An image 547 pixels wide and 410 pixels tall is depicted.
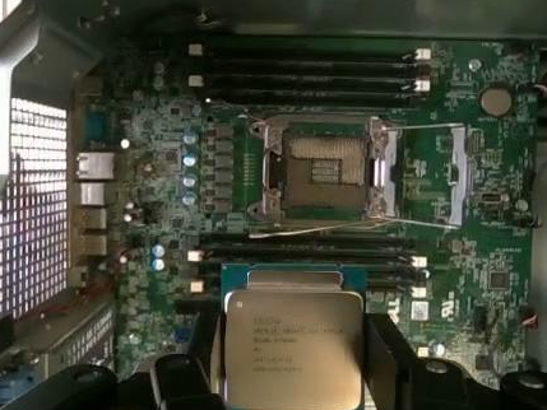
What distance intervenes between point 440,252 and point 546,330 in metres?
0.096

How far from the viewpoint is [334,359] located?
136mm

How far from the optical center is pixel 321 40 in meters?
0.339

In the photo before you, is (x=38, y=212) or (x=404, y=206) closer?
(x=38, y=212)

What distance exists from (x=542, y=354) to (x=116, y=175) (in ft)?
1.052

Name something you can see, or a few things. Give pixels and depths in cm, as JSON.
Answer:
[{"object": "cpu", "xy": [295, 352], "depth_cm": 13.6}]

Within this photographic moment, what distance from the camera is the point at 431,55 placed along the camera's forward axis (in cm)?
34.2

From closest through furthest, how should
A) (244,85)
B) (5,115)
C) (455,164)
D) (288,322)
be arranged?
(288,322), (5,115), (455,164), (244,85)

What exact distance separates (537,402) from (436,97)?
0.282 metres

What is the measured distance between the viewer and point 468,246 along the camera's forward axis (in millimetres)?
352

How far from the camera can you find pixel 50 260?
0.285m

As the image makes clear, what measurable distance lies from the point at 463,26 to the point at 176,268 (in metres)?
0.244

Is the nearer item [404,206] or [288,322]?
[288,322]

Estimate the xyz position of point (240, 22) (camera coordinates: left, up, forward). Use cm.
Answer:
(2.1, 11.6, 31.4)

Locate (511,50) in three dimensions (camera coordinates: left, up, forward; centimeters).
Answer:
(-16.2, 10.5, 34.2)

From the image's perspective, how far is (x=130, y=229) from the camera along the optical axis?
0.347m

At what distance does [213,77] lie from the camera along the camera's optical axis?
0.335m

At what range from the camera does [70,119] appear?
0.310 meters
